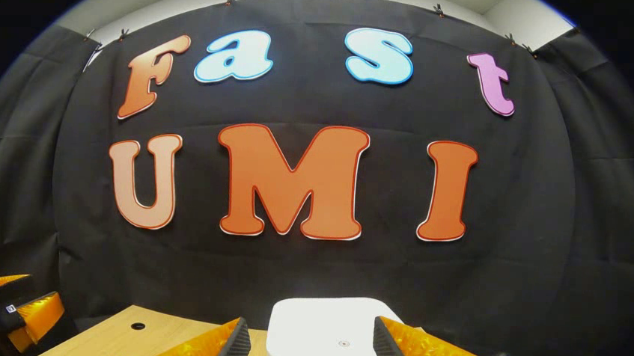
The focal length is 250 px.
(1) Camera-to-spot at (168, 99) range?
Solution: Approximately 53.9 cm.
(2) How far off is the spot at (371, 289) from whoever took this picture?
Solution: Approximately 56.3 cm.
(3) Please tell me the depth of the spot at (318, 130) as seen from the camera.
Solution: Approximately 53.7 cm.
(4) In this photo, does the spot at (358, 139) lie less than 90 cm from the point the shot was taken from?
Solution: Yes.
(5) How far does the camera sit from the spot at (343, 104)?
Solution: Approximately 53.7 cm.
